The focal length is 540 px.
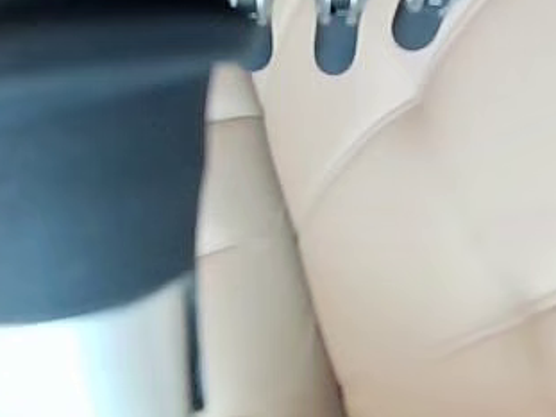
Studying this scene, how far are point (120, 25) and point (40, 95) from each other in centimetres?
1.1

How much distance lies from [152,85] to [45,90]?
1.1cm

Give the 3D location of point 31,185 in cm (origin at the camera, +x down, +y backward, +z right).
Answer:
(-0.2, -5.6, -2.6)

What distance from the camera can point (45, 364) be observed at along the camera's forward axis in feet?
0.210

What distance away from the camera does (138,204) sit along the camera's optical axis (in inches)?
2.43

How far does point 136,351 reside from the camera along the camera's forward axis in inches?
2.65

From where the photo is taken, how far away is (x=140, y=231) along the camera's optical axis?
0.206 ft

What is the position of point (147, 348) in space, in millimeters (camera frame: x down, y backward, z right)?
(18, -68, -17)

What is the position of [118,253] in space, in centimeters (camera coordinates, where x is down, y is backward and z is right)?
(0.5, -6.2, -1.9)

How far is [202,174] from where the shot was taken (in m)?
0.069

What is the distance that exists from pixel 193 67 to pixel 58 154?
0.017 meters

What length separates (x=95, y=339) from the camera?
6.4 cm

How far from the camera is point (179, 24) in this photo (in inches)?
2.11

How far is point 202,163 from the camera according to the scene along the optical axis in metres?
0.067

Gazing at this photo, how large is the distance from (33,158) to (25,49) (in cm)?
1.2

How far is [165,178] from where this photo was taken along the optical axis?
0.063 metres
